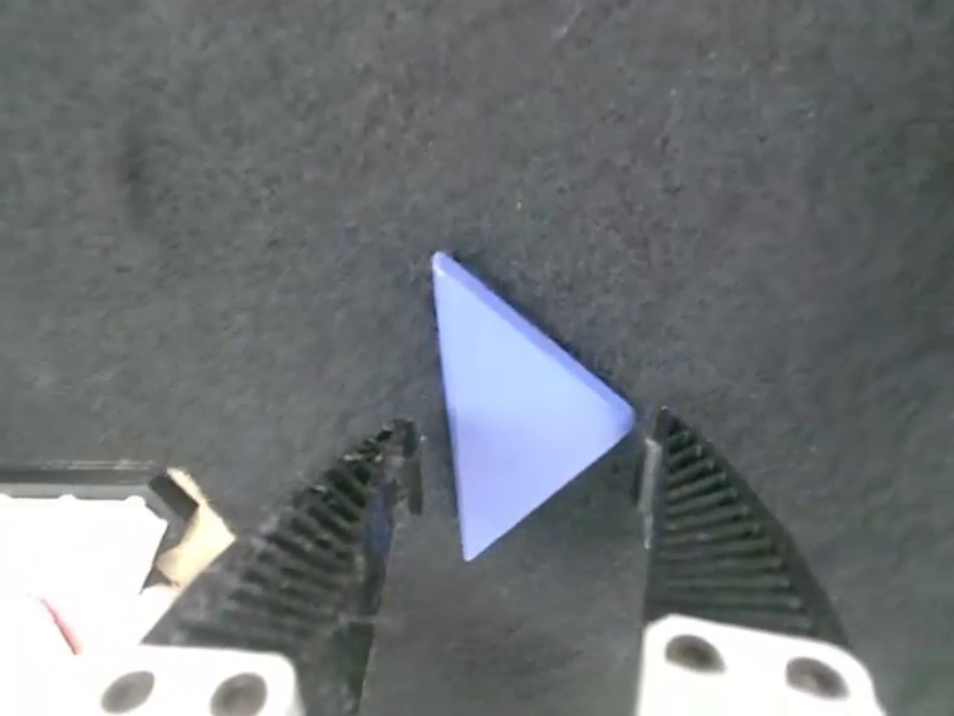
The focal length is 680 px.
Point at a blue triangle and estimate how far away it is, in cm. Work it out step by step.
Pixel: (510, 381)
Opposite edges: (445, 407), (610, 388)
Size in pixels = √((610 − 445)² + (407 − 388)²) = 166 px
Actual size ≈ 3.1 cm
Depth = focal length × actual size ÷ size in pixels = 680 × 3.1 ÷ 166 = 12.7 cm
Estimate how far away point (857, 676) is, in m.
0.074
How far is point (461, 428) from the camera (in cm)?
13.1
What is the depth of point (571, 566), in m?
0.153
